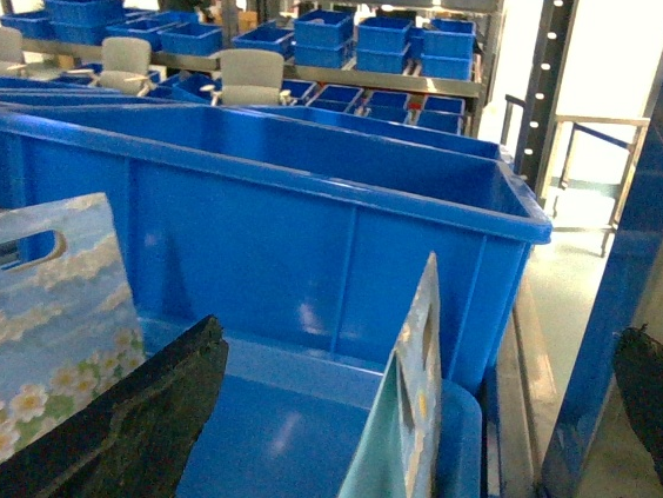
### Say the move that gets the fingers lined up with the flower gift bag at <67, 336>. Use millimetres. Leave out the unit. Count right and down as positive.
[-201, 131]

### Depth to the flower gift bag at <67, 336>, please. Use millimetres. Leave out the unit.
288

